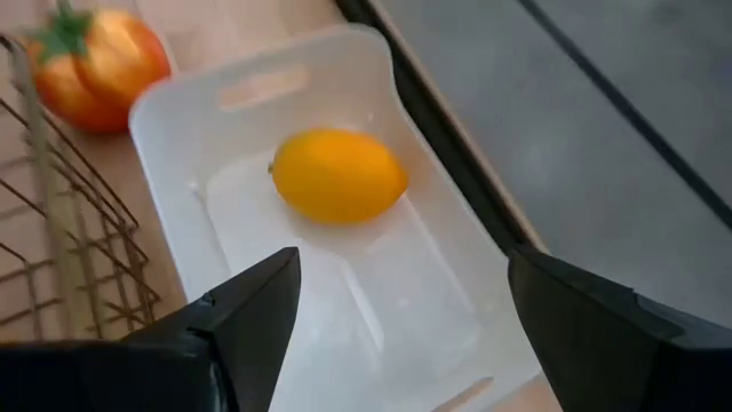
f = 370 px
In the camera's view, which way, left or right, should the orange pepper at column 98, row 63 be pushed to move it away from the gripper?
left
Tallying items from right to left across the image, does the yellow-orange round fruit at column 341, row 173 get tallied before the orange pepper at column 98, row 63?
yes
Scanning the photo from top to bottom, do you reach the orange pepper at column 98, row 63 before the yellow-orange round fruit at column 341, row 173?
yes
